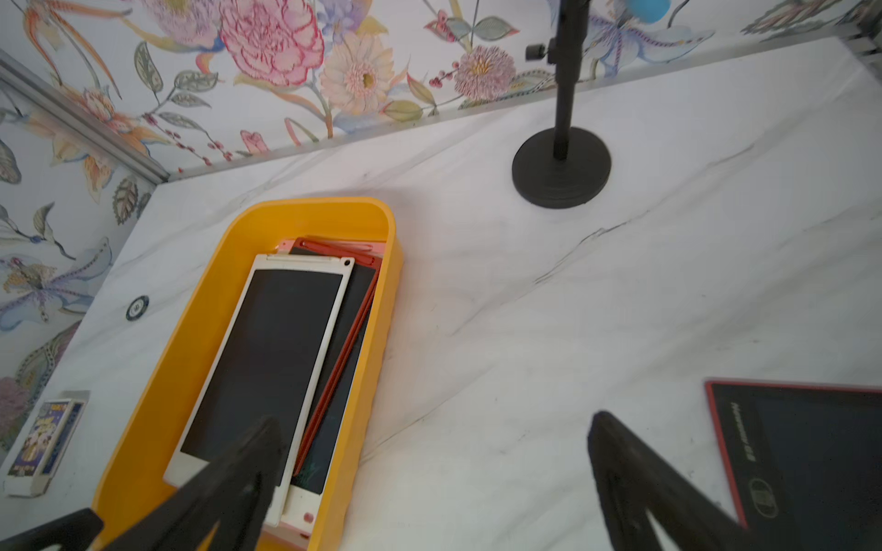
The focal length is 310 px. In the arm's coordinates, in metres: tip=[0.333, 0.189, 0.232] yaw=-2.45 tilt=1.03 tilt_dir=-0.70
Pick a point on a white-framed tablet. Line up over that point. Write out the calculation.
White-framed tablet: pixel (262, 379)
Where the gripper would land: (504, 456)
Offset right in the image ≈ -0.256 m
Offset up in the image ≈ 0.068 m
Image right, in the arm's axes = (cos(yaw), sin(yaw)) = (cos(-2.45), sin(-2.45)) = (-0.770, -0.638)
Image up, in the arm's axes = (-sin(yaw), cos(yaw)) = (0.638, -0.770)
Move = offset right · image right + offset up · image up = -0.256 · (-0.770, -0.638) + 0.068 · (0.638, -0.770) = (0.241, 0.111) m
Target = tip + move = (0.333, 0.189) + (0.241, 0.111) = (0.574, 0.300) m
Distance to move = √(0.241² + 0.111²) = 0.265 m
Lined up before the move (within 0.02 m)? 0.265 ≥ 0.02, so no
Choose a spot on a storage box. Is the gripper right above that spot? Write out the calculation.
Storage box: pixel (133, 490)
Where the gripper would land: (504, 456)
Offset right in the image ≈ -0.343 m
Offset up in the image ≈ -0.028 m
Image right, in the arm's axes = (cos(yaw), sin(yaw)) = (cos(-2.45), sin(-2.45)) = (-0.770, -0.638)
Image up, in the arm's axes = (-sin(yaw), cos(yaw)) = (0.638, -0.770)
Move = offset right · image right + offset up · image up = -0.343 · (-0.770, -0.638) + (-0.028) · (0.638, -0.770) = (0.246, 0.240) m
Target = tip + move = (0.333, 0.189) + (0.246, 0.240) = (0.579, 0.429) m
Distance to move = √(0.246² + 0.240²) = 0.344 m
Lined up (within 0.02 m)? 0.344 ≥ 0.02, so no
